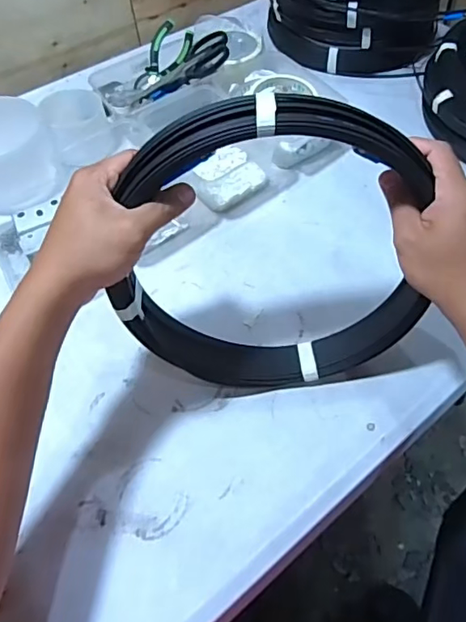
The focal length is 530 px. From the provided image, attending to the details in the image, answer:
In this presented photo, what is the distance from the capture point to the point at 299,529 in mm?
459

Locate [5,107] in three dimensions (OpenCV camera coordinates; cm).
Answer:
(-29.4, -26.5, 67.2)

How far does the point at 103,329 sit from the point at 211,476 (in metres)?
0.191

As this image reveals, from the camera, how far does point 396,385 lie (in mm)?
518

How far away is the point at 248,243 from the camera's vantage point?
63.4 centimetres

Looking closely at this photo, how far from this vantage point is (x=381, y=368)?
1.719ft

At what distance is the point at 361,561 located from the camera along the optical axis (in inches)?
43.08

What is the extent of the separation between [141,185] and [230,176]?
0.309 m

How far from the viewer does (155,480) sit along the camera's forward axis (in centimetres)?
49.6

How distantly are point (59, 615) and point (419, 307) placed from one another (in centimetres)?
36.9

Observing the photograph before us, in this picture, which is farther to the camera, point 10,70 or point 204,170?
point 10,70

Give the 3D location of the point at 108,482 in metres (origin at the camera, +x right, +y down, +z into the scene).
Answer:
(-0.106, 0.142, 0.499)

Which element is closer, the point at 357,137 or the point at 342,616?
the point at 357,137

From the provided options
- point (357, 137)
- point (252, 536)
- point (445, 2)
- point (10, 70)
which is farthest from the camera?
point (445, 2)

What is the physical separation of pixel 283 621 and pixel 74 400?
2.386ft

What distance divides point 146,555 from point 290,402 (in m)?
0.171

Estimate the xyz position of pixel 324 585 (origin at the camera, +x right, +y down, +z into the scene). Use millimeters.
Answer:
(173, 492, 1073)

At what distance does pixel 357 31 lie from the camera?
0.727 metres

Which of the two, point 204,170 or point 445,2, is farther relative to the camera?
point 445,2

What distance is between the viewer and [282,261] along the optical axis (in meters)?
0.618

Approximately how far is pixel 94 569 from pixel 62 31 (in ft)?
2.786

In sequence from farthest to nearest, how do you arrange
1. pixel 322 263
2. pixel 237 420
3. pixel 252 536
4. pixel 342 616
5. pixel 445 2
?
pixel 445 2 > pixel 342 616 > pixel 322 263 > pixel 237 420 > pixel 252 536

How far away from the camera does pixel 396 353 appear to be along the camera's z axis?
0.525 m
